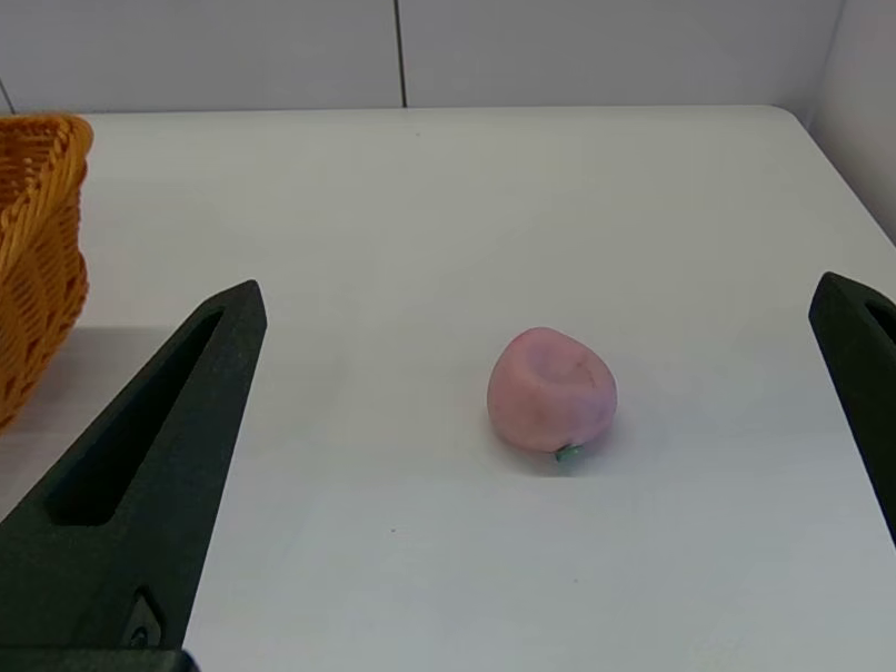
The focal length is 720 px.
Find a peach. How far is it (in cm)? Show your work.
Position in the image: (550, 379)
Edge pixels: (494, 367), (608, 424)
Size in pixels = √((608 − 494)² + (424 − 367)²) = 127 px
True size ≈ 5.8 cm
Depth = focal length × true size ÷ size in pixels = 720 × 5.8 ÷ 127 = 32.9 cm
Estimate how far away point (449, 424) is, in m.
0.364
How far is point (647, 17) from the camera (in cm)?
63.7
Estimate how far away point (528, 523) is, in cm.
31.5
